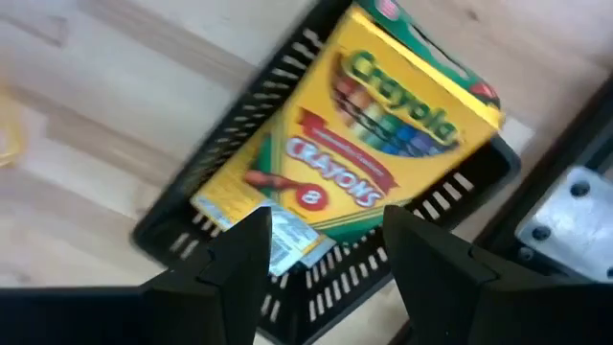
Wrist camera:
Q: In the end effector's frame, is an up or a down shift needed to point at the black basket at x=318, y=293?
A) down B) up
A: A
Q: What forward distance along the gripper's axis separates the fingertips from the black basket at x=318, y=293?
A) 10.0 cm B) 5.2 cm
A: B
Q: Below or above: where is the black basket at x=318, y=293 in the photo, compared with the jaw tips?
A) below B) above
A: A
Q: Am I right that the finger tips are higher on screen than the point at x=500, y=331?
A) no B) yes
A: B
